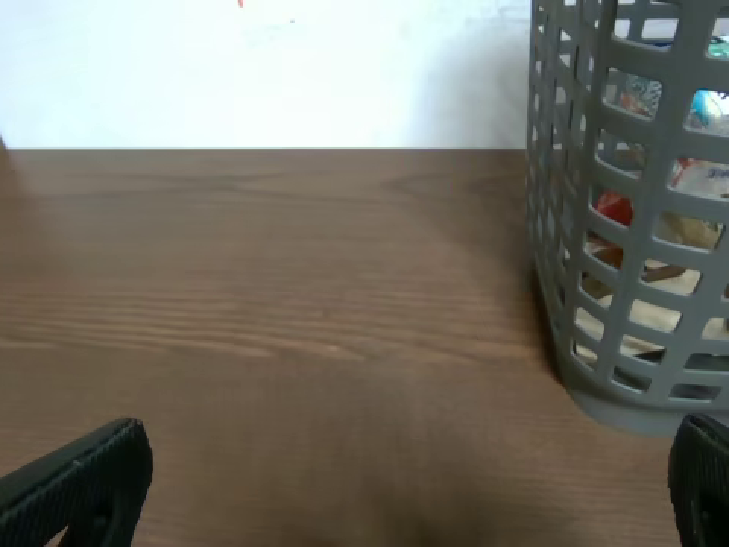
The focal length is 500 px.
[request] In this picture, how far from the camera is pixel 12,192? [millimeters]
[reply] Around 560 mm
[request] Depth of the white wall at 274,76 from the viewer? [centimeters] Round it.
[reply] Around 57 cm
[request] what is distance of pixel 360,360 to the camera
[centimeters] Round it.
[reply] Around 33 cm
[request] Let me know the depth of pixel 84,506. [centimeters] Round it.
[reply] Around 8 cm
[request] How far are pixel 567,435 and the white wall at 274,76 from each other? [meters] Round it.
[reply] Around 0.49 m
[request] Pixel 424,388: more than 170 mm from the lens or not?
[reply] Yes
